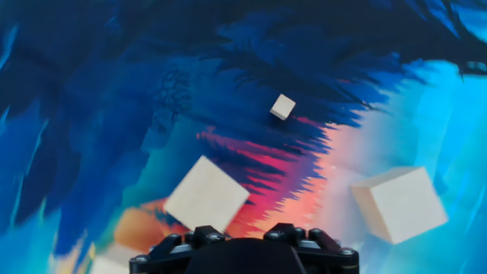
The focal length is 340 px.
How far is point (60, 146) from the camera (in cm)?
38.4
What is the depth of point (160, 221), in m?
0.382
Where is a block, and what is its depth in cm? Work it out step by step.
Pixel: (396, 196)
Opposite edges: (364, 218), (434, 188)
Span in pixels = √((434 - 364)² + (218 - 188)²) = 76 px
Actual span ≈ 7.8 cm
Distance = focal length · actual span / span in pixels = 340 · 7.8 / 76 = 34.9 cm
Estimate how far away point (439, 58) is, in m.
0.410
